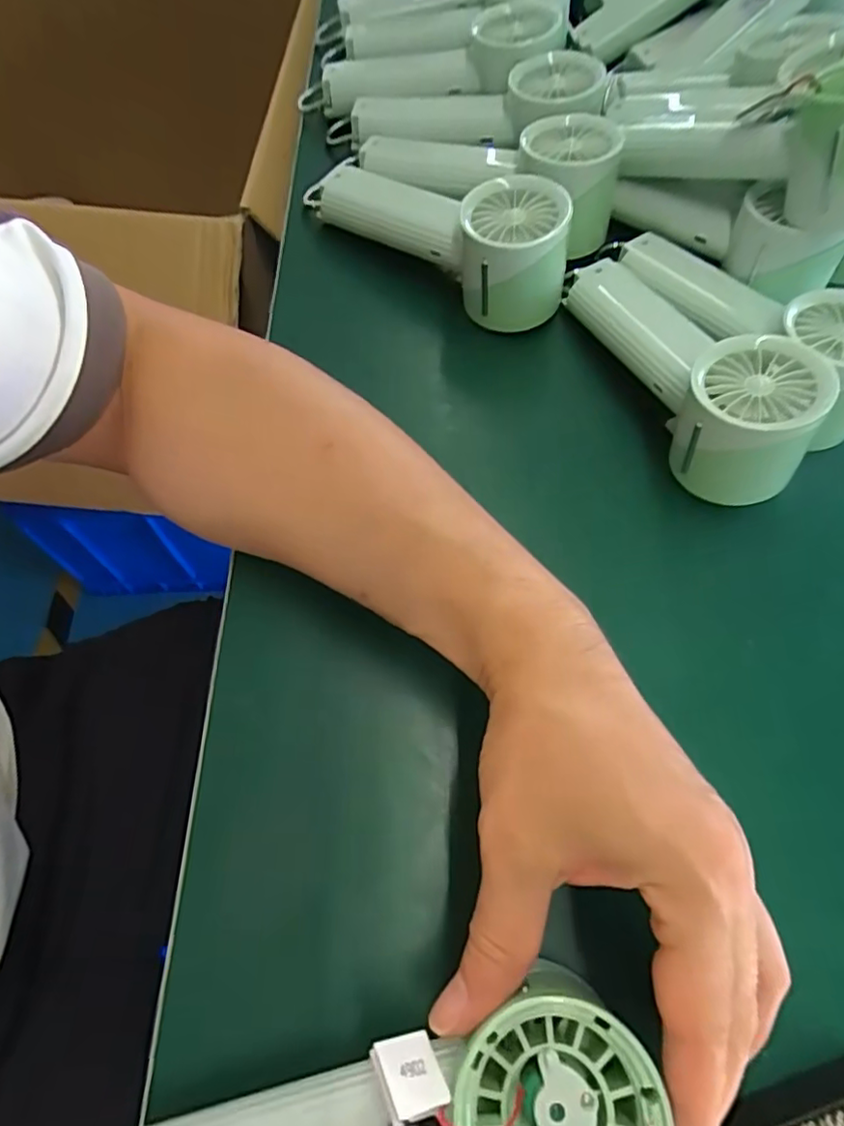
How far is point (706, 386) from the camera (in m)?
0.293
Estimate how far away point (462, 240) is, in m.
0.339
